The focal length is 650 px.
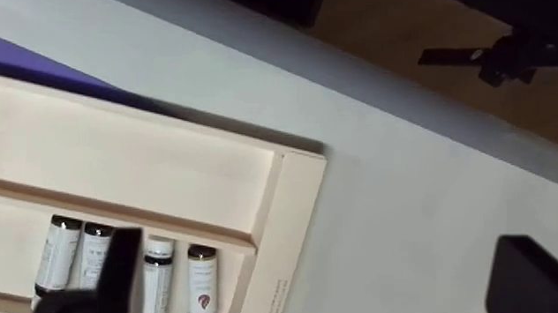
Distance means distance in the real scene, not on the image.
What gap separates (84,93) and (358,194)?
0.25 metres

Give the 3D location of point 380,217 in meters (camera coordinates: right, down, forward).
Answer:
(0.088, 0.054, 0.585)

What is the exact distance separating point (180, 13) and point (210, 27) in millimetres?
26

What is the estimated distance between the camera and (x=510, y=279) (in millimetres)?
157

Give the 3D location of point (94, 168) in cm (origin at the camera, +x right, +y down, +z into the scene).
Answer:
(-14.5, 1.0, 49.4)

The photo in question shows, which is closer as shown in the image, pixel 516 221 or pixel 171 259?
pixel 171 259

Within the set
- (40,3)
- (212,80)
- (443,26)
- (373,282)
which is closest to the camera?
(40,3)

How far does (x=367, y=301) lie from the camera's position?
597mm

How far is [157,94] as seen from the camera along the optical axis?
0.50 meters

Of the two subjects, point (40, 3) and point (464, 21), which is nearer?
point (40, 3)

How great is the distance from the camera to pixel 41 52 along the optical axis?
18.58 inches

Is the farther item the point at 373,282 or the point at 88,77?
the point at 373,282

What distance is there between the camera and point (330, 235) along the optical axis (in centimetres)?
57.3

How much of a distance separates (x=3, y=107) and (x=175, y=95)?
131 mm

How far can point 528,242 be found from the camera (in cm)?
15.9

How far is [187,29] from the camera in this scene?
1.651ft

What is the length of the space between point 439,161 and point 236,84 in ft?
0.65

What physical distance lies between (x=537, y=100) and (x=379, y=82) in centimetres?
103.0

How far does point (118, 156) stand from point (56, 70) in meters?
0.08

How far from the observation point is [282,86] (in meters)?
0.53

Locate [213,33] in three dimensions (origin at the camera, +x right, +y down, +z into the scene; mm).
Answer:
(-53, -97, 511)

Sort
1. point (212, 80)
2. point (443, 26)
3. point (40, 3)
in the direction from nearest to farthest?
point (40, 3) → point (212, 80) → point (443, 26)

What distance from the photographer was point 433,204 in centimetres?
59.8
